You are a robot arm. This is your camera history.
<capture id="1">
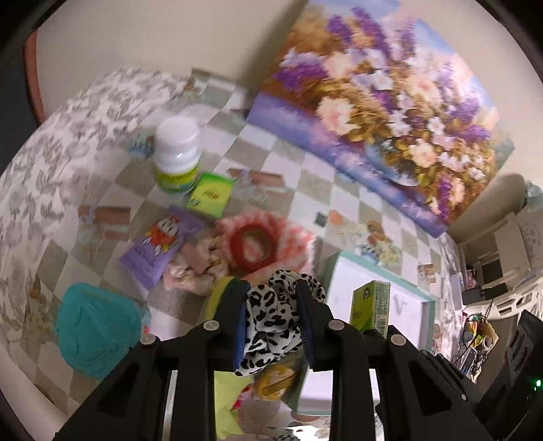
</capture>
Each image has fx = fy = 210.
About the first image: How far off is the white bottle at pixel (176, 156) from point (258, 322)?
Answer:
About 7.5 in
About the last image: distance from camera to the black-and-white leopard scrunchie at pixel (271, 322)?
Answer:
About 4.2 in
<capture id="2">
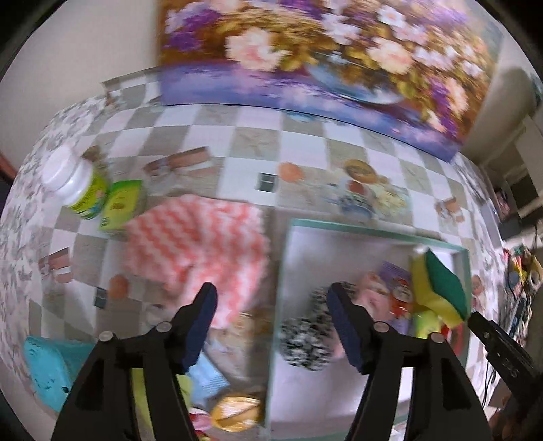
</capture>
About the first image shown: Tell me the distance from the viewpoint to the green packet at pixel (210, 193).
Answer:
About 10.4 in
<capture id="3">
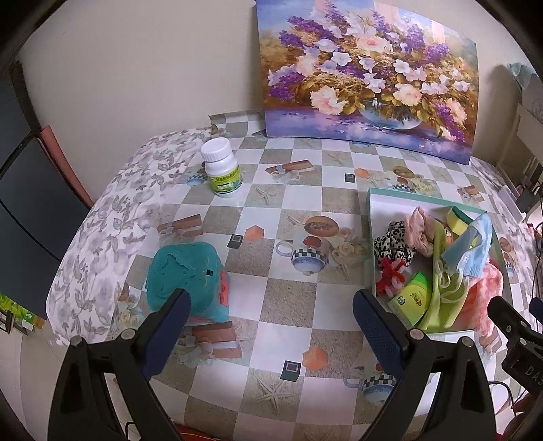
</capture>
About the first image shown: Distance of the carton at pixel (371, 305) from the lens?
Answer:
About 6.2 in
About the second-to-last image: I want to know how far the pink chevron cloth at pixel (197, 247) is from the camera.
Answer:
About 7.4 in
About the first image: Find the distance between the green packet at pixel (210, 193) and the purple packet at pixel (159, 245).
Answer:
About 3.8 in
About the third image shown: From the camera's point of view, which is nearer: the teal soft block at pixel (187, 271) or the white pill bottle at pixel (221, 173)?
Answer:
The teal soft block
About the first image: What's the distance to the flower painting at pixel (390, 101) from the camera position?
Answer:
About 11.3 in
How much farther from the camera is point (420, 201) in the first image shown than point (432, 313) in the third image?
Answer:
8.4 in
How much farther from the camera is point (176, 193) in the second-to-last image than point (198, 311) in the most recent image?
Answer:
1.7 in
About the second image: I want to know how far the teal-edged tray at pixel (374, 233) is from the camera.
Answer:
About 8.3 in
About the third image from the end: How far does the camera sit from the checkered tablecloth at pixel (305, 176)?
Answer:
About 14.5 in
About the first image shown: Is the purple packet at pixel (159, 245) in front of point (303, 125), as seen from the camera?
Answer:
Yes
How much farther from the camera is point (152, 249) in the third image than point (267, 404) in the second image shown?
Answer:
7.6 in
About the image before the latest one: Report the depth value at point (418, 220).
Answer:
About 10.0 in
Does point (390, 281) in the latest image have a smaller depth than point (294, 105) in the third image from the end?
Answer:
Yes
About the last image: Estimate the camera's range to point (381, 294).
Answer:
About 9.2 in
